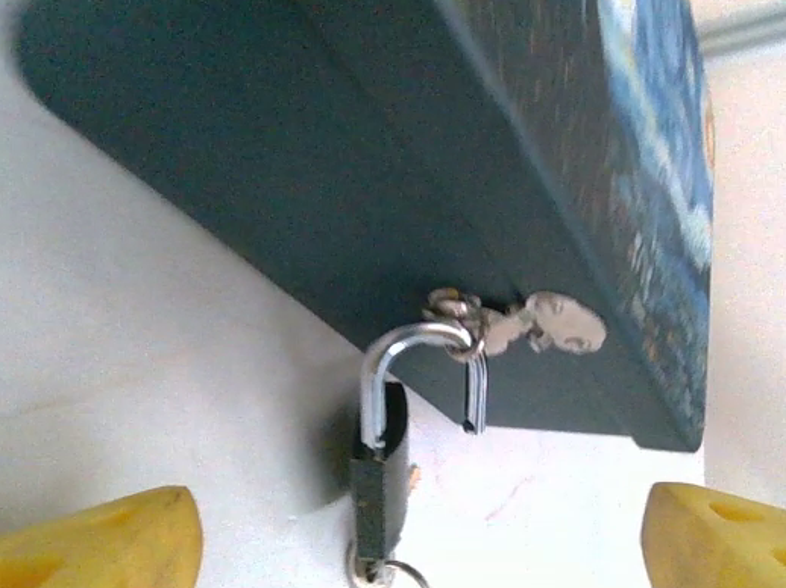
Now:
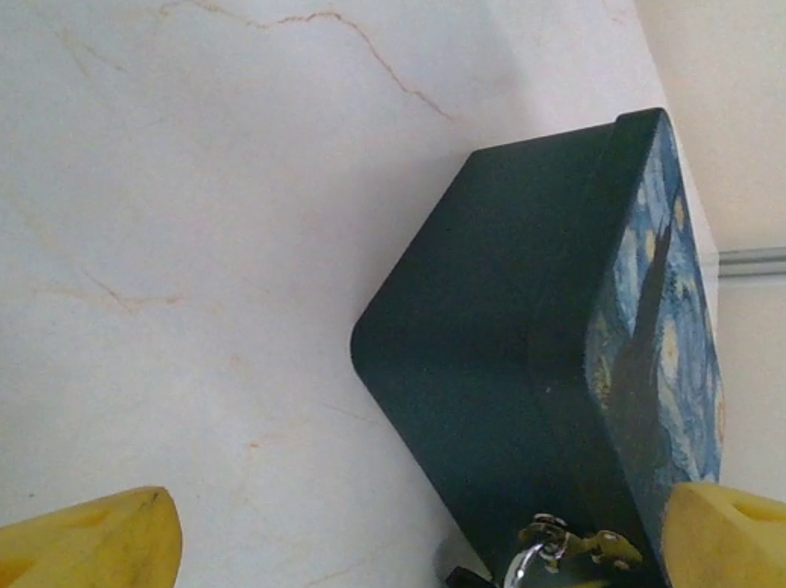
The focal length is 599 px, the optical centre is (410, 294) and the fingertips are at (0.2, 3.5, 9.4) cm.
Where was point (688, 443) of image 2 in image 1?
[666, 149]
